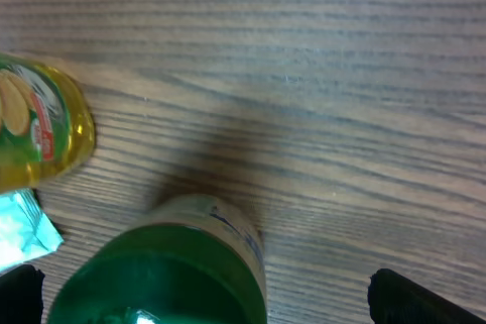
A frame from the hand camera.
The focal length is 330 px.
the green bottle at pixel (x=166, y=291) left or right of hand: left
